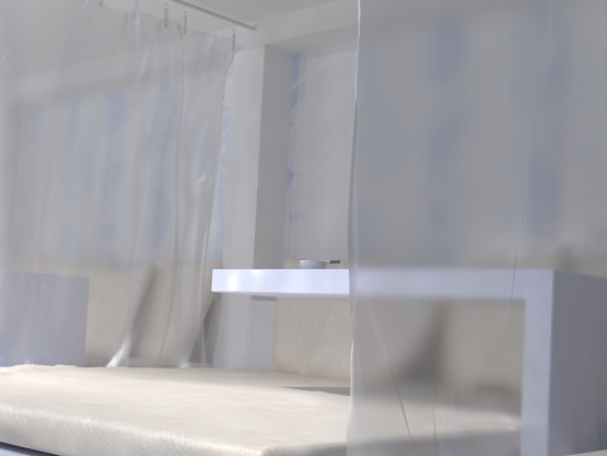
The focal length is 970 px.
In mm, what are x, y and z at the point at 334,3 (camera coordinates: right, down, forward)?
(130, -967, 4248)

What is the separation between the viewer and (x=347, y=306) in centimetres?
378

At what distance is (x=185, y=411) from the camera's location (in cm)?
205

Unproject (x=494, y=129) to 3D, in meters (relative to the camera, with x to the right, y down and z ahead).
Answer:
(0.35, -0.18, 1.81)

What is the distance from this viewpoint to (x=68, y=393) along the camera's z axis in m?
2.40

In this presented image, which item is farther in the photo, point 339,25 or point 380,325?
point 339,25

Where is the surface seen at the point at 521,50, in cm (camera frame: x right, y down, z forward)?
(42, -34, 193)

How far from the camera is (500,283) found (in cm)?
180

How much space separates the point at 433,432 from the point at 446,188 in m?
0.42

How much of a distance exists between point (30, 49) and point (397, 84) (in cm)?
233

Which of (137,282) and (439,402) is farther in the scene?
(137,282)

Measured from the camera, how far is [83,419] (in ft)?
6.14

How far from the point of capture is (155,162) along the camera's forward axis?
406cm

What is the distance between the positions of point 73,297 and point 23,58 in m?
0.93

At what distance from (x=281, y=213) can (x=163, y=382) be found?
5.70 feet

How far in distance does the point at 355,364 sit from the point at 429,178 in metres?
0.39

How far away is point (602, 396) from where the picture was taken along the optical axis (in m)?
2.16

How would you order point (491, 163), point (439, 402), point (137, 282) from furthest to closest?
1. point (137, 282)
2. point (491, 163)
3. point (439, 402)

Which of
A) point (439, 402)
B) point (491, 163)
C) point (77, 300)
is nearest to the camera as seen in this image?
point (439, 402)

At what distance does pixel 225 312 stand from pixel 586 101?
2.66 m

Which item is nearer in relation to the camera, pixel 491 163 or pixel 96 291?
pixel 491 163

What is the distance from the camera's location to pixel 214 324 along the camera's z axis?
14.8 ft

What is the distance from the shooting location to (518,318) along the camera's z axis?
1896 millimetres
